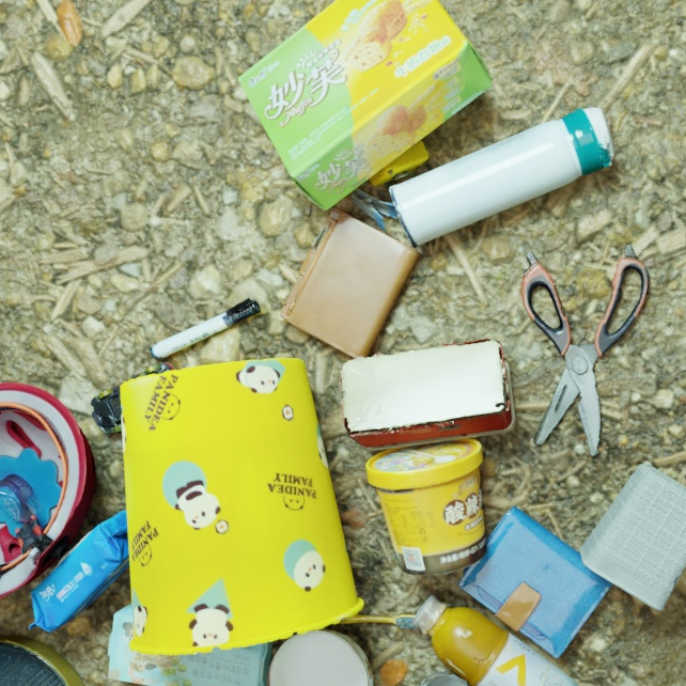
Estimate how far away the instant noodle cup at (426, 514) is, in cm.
99.5
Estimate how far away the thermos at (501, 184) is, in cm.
98.2
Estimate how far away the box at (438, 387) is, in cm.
98.9
